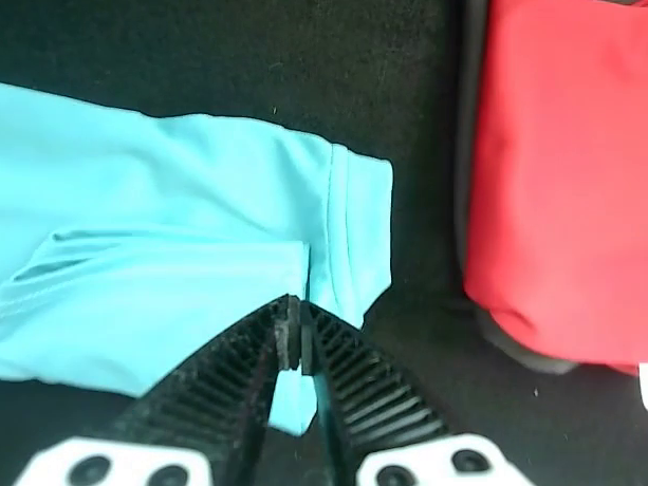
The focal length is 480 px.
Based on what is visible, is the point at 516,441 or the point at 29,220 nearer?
the point at 29,220

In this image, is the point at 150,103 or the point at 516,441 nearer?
the point at 150,103

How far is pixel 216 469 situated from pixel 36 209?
153 mm

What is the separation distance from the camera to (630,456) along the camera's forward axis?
270 mm

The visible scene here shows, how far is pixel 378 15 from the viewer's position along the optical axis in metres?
0.21

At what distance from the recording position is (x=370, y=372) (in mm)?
101

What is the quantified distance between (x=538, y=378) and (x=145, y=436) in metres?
0.23

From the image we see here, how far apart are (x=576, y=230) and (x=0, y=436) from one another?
0.27 metres

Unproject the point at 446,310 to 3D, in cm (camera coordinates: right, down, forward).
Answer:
(6.0, 3.3, 23.9)

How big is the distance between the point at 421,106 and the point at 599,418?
0.631 feet

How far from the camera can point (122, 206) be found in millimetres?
189

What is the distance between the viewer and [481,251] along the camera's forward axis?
180mm

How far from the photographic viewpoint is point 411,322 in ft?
0.79

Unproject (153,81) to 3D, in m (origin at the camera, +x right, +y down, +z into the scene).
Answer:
(-0.073, -0.069, 0.204)

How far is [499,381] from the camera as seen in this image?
0.25 m

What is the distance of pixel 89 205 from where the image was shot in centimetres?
18.7

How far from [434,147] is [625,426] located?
0.613ft

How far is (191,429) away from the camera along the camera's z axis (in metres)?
0.09

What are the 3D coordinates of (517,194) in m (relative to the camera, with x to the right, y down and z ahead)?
(0.069, -0.017, 0.173)

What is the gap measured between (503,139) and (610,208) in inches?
1.72
